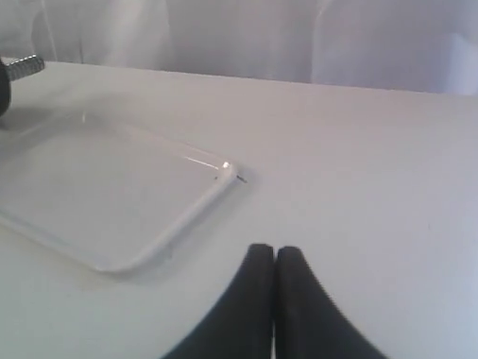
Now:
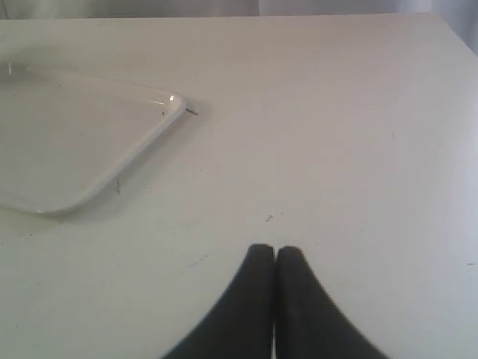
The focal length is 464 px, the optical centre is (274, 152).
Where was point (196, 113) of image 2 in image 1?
[245, 181]
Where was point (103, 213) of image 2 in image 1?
[155, 276]
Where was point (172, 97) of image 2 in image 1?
[225, 164]
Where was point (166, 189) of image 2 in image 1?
[213, 259]
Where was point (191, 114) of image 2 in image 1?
[241, 182]
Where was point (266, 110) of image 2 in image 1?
[311, 185]
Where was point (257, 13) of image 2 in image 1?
[310, 79]
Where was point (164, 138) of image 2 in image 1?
[215, 204]
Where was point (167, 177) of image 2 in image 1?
[215, 246]
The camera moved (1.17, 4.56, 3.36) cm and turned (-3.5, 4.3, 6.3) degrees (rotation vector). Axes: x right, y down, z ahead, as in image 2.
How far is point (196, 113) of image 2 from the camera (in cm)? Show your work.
Same point in image 1: (245, 181)
Lens distortion: small
Without the rotation = (245, 181) rotated by (3.5, -4.3, -6.3) degrees = (212, 158)
Disparity in y = 158 − 113 = 45 px
Pixels from centre = 158 − 152 = 6 px
Depth = (focal length × move down − pixels from centre × move ahead) ÷ disparity = (464 × 4.56 − 6 × 3.36) ÷ 45 = (2115.84 − 20.16) ÷ 45 = 2095.68 ÷ 45 = 46.6 cm
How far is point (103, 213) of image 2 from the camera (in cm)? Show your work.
Same point in image 1: (155, 276)
Lens distortion: small
Without the rotation = (155, 276) rotated by (3.5, -4.3, -6.3) degrees = (132, 263)
Disparity in y = 263 − 213 = 50 px
Pixels from centre = 263 − 152 = 111 px
Depth = (focal length × move down − pixels from centre × move ahead) ÷ disparity = (464 × 4.56 − 111 × 3.36) ÷ 50 = (2115.84 − 372.96) ÷ 50 = 1742.88 ÷ 50 = 34.9 cm
